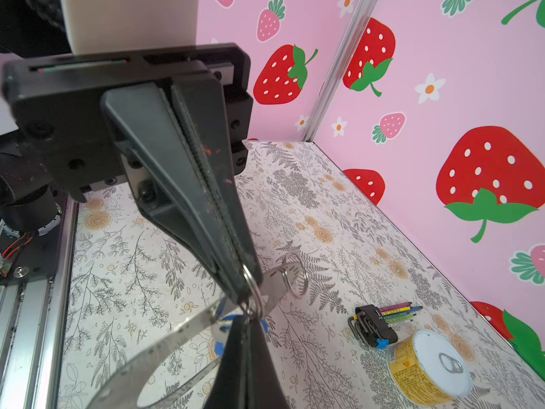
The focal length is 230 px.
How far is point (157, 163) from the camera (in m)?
0.079
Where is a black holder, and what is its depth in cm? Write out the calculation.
Position in the image: (369, 328)
Edges: (356, 338), (384, 319)
Size in pixels = √((384 − 356)² + (338 − 319)²) = 34 px
Physical size ≈ 5.5 cm
Distance from the camera = focal length × physical size / size in pixels = 230 × 5.5 / 34 = 37.2 cm
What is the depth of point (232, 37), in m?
0.589
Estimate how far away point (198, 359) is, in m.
0.295
